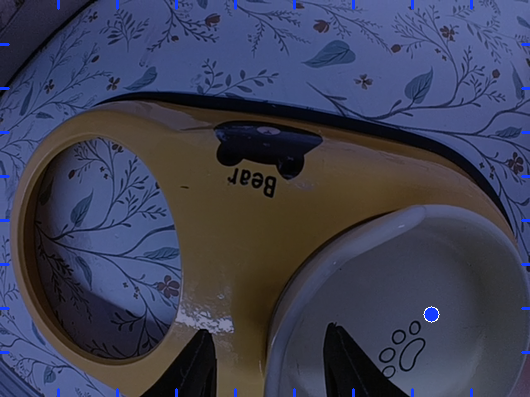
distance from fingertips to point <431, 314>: 8.6 cm
